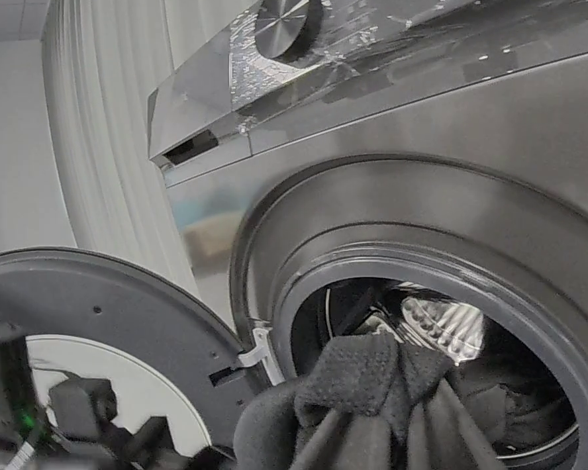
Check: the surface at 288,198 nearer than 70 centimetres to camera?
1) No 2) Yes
2
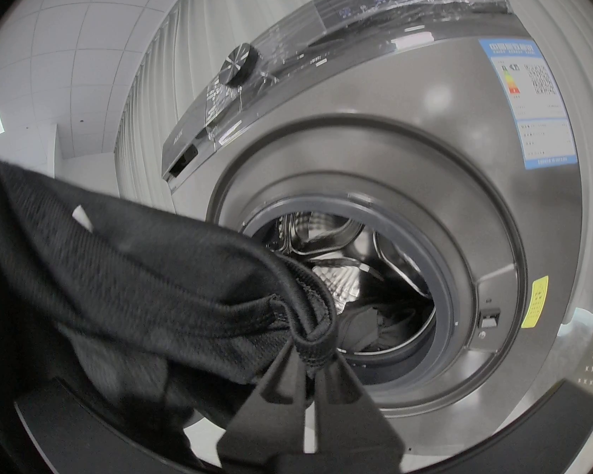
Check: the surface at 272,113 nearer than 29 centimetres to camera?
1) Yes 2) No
1
